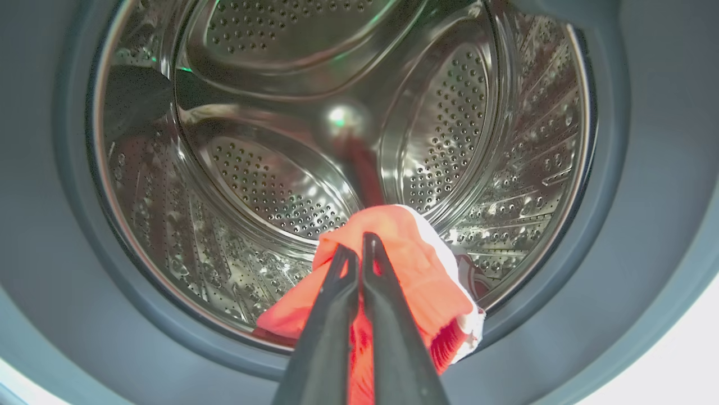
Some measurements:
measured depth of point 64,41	0.097 m
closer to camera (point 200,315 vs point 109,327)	Point 109,327
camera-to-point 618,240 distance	0.138 m
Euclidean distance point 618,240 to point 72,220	0.278 m
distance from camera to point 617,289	0.137 m
